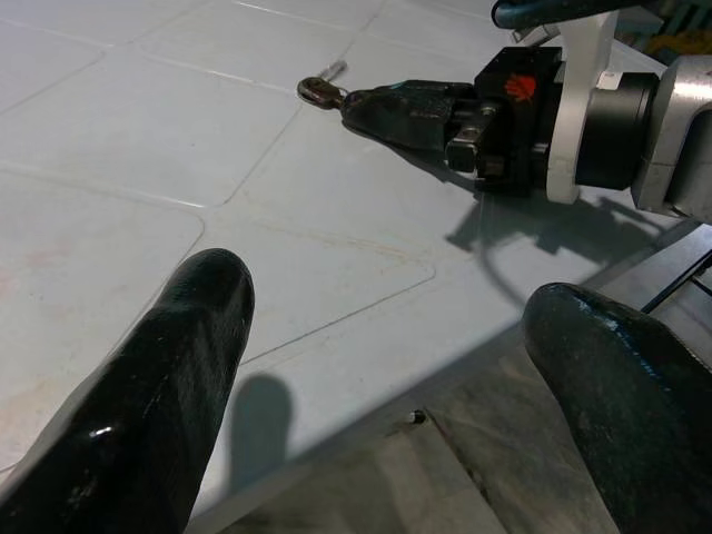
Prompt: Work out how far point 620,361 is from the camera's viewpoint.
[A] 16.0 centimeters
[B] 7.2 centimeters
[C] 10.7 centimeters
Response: [B]

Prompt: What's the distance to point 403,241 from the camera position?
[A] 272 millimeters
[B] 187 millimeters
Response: [B]

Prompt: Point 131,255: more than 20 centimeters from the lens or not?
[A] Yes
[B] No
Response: [B]

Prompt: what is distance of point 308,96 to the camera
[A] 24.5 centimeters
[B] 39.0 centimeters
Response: [A]

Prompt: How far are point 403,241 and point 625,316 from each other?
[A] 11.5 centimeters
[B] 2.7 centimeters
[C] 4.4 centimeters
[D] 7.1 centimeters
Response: [A]

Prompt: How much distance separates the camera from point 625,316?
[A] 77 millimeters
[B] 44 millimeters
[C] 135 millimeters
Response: [A]

